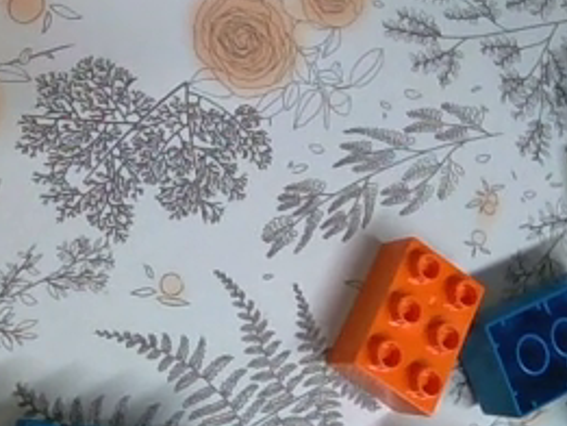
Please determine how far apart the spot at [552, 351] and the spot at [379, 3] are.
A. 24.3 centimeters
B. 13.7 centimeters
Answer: B.
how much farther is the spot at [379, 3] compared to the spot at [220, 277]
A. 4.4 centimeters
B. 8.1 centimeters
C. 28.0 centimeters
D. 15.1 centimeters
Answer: A.
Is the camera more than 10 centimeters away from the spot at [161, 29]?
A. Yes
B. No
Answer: A.
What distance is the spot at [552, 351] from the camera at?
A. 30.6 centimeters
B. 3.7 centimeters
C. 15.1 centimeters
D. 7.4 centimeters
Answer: A.
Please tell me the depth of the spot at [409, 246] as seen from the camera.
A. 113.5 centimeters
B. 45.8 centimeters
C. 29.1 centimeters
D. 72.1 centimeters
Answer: C.
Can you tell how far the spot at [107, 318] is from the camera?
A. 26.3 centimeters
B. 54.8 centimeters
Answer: A.
